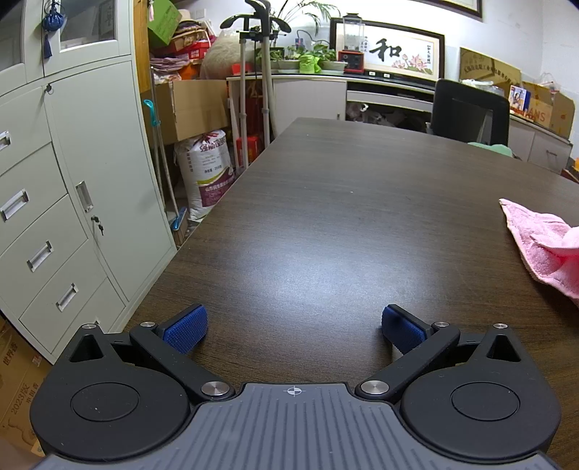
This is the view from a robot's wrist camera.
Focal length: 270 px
How far does the camera sit from pixel x=140, y=222?
Answer: Pixel x=140, y=222 lies at roughly 99.1 cm from the camera.
Who's farther from the camera here, the black office chair seen at x=470, y=112 or the dark brown wood-grain table seen at x=326, y=224?
Answer: Ranking the black office chair seen at x=470, y=112 and the dark brown wood-grain table seen at x=326, y=224 by depth, the farther comes out as the black office chair.
depth of pixel x=383, y=183
Answer: Pixel x=383, y=183 has a depth from the camera of 29.8 cm.
how much farther is pixel x=160, y=163 compared to pixel x=480, y=354
Answer: Relative to the camera, pixel x=160, y=163 is deeper than pixel x=480, y=354 by 121.8 cm.
pixel x=182, y=330 vs pixel x=485, y=154, which is further away
Answer: As for pixel x=182, y=330 and pixel x=485, y=154, the farther away is pixel x=485, y=154.
Depth reading at pixel x=139, y=61?
Answer: The distance from the camera to pixel x=139, y=61 is 111.0 cm.
Can you estimate how far the black office chair seen at x=470, y=112 is from the dark brown wood-grain table seen at x=326, y=224?
Answer: distance from the dark brown wood-grain table seen at x=326, y=224 to the black office chair seen at x=470, y=112 is roughly 136.0 cm
Not the pixel distance, the real one: how far is pixel x=485, y=154 from pixel x=182, y=330?
Answer: The distance of pixel x=485, y=154 from pixel x=182, y=330 is about 61.1 cm.
